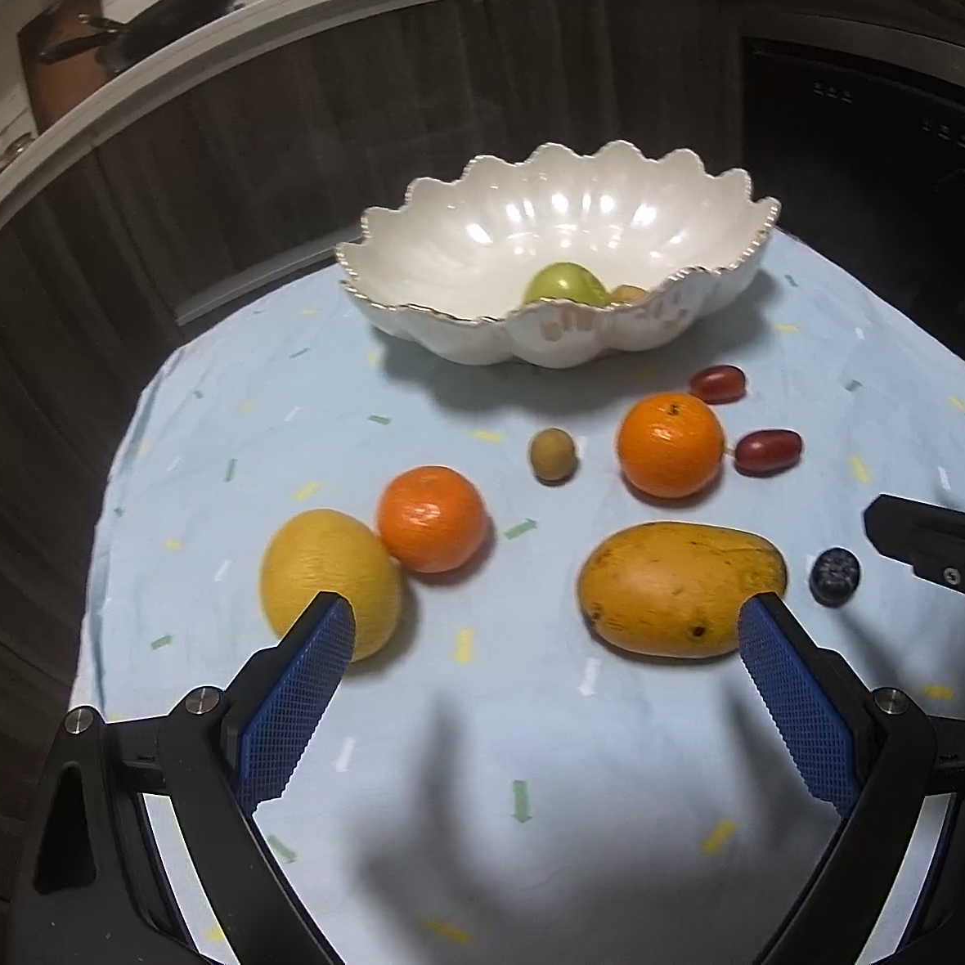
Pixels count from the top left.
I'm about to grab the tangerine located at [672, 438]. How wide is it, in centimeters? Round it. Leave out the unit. 5
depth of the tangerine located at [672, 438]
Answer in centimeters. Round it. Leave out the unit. 19
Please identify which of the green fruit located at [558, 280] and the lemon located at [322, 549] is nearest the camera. lemon
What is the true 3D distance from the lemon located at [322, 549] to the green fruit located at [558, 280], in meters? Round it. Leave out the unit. 0.17
